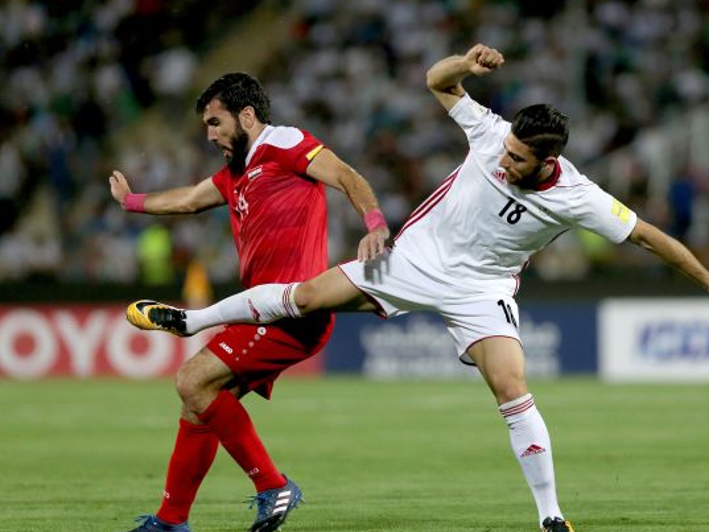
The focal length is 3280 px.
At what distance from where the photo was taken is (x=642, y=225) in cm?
1537

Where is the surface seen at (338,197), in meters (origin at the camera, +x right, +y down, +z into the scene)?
(-0.22, -0.97, 46.25)

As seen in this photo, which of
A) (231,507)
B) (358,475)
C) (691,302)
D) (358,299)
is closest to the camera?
(358,299)

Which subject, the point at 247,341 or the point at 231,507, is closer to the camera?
the point at 247,341

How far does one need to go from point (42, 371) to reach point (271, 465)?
28.2 meters

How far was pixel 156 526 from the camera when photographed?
1627 centimetres

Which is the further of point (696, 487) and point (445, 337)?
point (445, 337)

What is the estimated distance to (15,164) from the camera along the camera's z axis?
49.0m

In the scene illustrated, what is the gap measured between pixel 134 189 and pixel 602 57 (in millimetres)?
8115

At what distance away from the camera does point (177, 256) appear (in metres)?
47.6

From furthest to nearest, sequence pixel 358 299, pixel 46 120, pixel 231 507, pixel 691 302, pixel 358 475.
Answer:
pixel 46 120 → pixel 691 302 → pixel 358 475 → pixel 231 507 → pixel 358 299

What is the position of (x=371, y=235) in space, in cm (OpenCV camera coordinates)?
(8, -14, 1517)

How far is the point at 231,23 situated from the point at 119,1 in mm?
1905

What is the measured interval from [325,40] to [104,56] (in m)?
3.79

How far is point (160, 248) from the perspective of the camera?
46484 millimetres

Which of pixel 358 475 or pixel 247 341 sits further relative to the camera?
pixel 358 475

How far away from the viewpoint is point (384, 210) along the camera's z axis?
48.2 meters

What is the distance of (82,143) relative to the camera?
49355mm

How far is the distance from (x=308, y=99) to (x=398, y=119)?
2.09m

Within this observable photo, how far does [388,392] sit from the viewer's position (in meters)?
39.4

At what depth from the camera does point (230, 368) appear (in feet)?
53.2

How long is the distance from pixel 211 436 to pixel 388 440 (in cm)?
1192

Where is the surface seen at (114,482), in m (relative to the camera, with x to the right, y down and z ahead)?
(-1.62, 1.46, 22.05)
